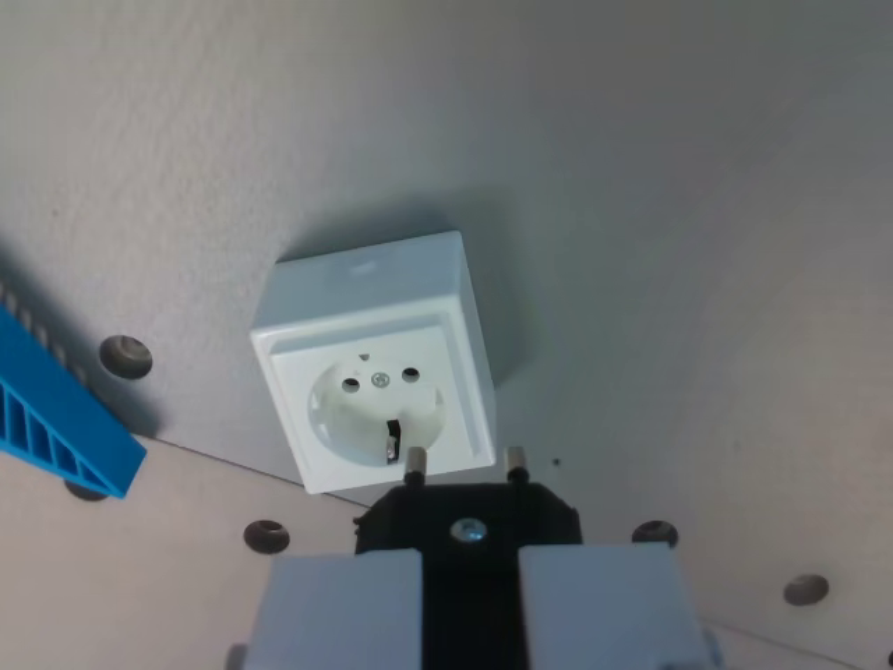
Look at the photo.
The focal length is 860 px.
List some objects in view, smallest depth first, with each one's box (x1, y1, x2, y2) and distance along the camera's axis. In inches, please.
- white power socket: [251, 232, 495, 493], 9.7 in
- blue plastic part: [0, 308, 145, 498], 10.8 in

